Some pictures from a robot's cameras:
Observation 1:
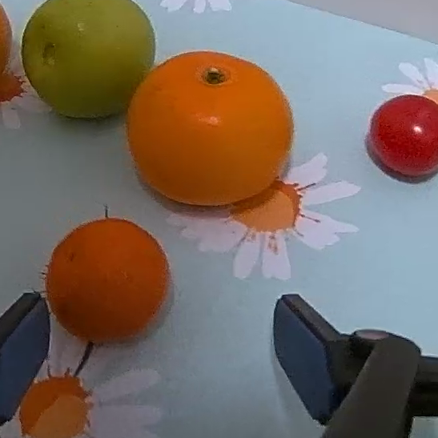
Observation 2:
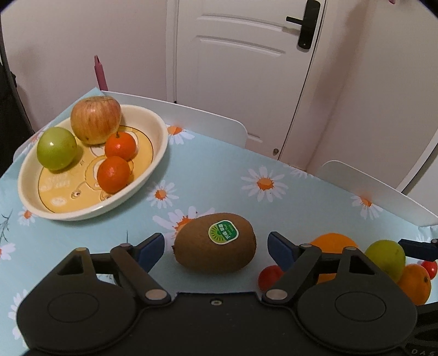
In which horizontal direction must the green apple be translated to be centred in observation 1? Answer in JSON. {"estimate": "right"}
